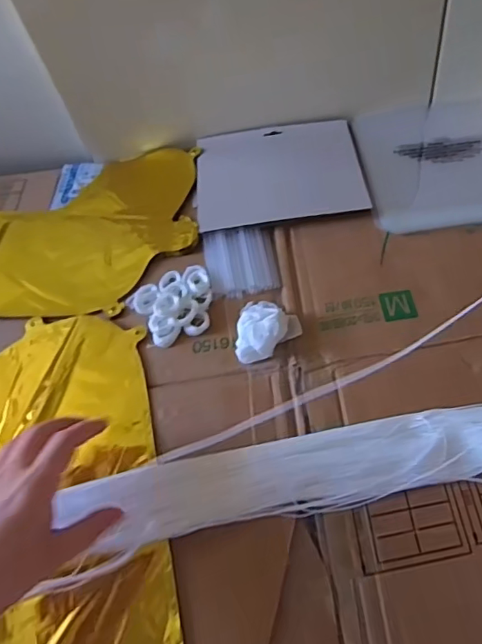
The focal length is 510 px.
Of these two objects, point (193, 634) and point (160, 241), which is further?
point (160, 241)

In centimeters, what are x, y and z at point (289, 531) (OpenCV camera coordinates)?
(4.3, 15.4, 41.9)

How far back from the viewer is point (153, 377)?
50.2 cm

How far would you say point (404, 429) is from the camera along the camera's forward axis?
0.425 meters

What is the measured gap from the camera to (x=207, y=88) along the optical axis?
2.157 feet

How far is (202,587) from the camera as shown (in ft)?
1.346

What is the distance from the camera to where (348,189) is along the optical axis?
0.571m

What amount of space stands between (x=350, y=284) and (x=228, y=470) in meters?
0.213

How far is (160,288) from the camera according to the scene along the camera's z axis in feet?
1.782

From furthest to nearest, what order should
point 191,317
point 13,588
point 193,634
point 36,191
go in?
1. point 36,191
2. point 191,317
3. point 193,634
4. point 13,588

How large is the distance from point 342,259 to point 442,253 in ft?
0.357

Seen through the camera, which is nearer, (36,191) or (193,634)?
(193,634)

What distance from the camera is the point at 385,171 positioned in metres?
0.595

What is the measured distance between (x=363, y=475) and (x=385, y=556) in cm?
5.8

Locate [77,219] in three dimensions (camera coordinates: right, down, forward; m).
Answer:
(-0.184, -0.127, 0.621)

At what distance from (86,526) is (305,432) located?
0.175 meters

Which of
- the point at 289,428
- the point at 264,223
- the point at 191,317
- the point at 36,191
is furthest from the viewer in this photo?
the point at 36,191

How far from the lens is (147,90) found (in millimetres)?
645

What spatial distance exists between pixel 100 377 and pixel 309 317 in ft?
0.659

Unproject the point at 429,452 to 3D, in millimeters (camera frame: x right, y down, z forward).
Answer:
(155, 100, 412)

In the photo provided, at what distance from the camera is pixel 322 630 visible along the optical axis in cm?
39.4

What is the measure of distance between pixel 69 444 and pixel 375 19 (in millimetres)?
558
